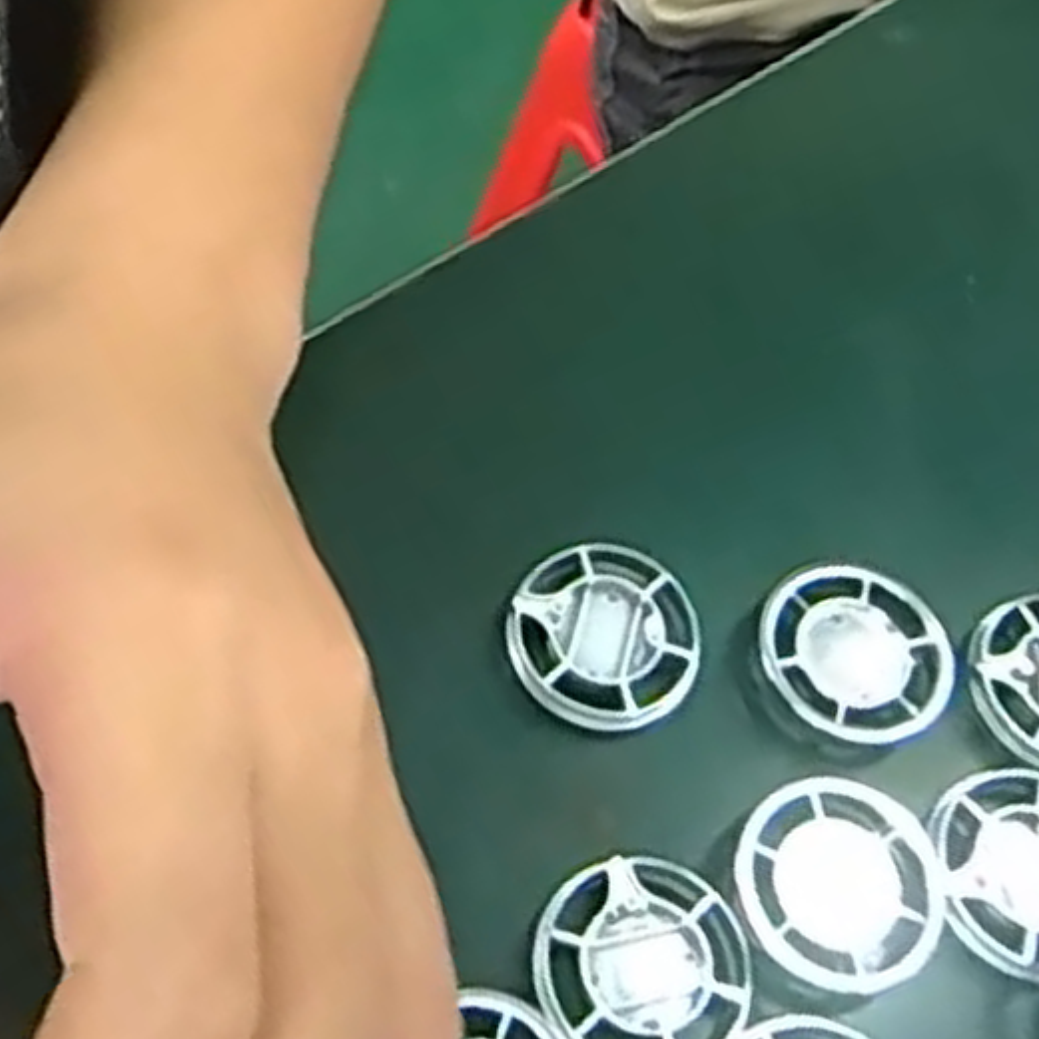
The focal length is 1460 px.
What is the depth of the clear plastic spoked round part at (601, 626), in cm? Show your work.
Edges: (502, 638), (700, 638)
Actual size: about 4.1 cm
Size in pixels = 700 - 502 = 198 px
Depth = focal length * actual size / size in pixels = 1460 * 4.1 / 198 = 30.2 cm
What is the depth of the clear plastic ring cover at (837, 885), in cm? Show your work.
Edges: (837, 777), (837, 994)
Actual size: about 4.1 cm
Size in pixels = 994 - 777 = 217 px
Depth = focal length * actual size / size in pixels = 1460 * 4.1 / 217 = 27.6 cm
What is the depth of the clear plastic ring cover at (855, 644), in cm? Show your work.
Edges: (755, 653), (954, 653)
Actual size: about 4.1 cm
Size in pixels = 954 - 755 = 199 px
Depth = focal length * actual size / size in pixels = 1460 * 4.1 / 199 = 30.1 cm
